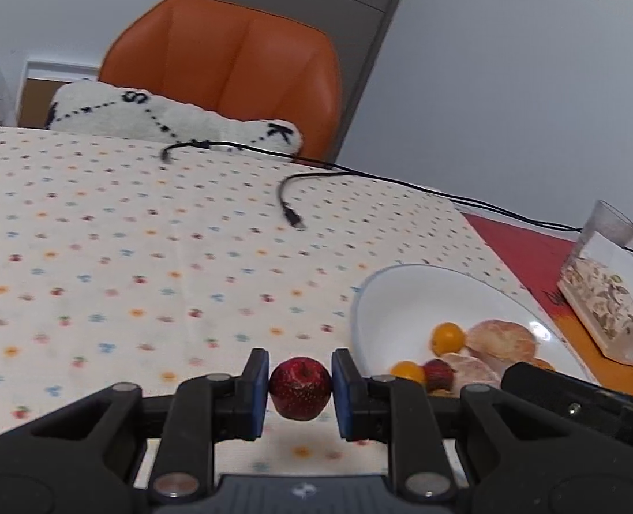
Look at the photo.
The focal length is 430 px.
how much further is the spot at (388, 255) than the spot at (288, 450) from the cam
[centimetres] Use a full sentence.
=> The additional distance from the camera to the spot at (388, 255), beyond the spot at (288, 450), is 20.6 cm.
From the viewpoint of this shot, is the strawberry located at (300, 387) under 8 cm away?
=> No.
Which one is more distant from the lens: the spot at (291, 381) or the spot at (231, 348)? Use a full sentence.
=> Of the spot at (291, 381) and the spot at (231, 348), the one with the larger depth is the spot at (231, 348).
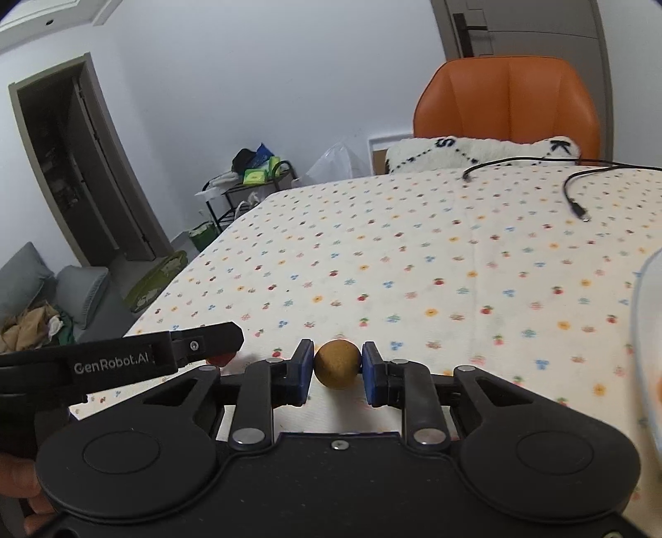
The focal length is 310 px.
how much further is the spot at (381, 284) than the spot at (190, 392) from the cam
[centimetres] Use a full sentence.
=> The additional distance from the camera to the spot at (381, 284), beyond the spot at (190, 392), is 15.9 cm.
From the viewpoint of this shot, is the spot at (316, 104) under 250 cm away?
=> Yes.
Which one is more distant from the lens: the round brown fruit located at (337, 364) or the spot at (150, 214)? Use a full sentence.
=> Of the round brown fruit located at (337, 364) and the spot at (150, 214), the one with the larger depth is the spot at (150, 214).
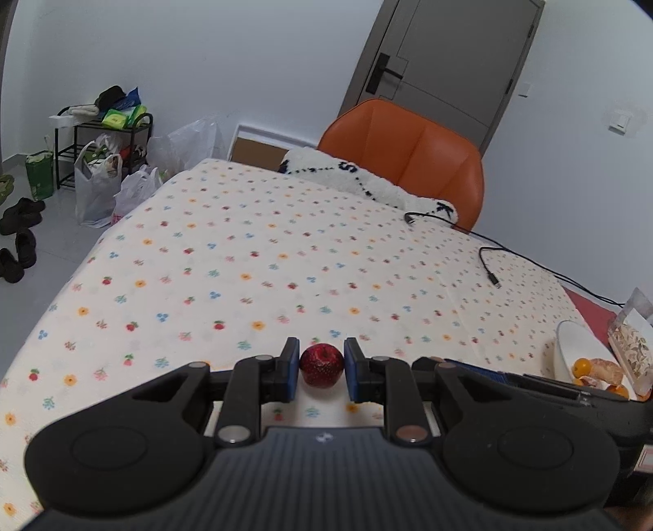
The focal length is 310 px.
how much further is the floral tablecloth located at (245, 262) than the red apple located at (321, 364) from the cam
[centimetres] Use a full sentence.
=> The additional distance from the camera to the floral tablecloth located at (245, 262), beyond the red apple located at (321, 364), is 9.6 cm.
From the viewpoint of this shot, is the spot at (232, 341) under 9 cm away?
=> No.
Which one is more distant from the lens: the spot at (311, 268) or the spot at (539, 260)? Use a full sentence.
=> Of the spot at (311, 268) and the spot at (539, 260), the one with the larger depth is the spot at (539, 260).
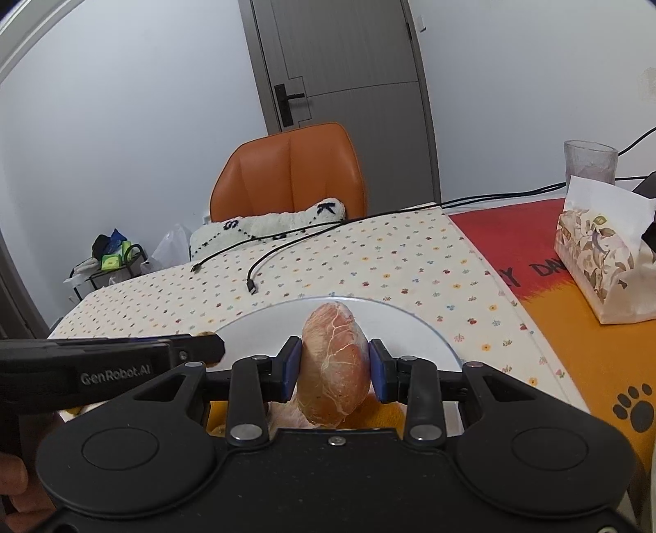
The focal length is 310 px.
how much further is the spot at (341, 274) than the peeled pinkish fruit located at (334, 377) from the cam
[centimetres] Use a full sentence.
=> The additional distance from the camera to the spot at (341, 274), beyond the peeled pinkish fruit located at (334, 377), is 23.0 cm.
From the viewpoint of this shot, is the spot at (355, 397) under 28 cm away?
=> Yes.
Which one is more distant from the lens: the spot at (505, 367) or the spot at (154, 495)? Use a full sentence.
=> Of the spot at (505, 367) and the spot at (154, 495), the one with the larger depth is the spot at (505, 367).
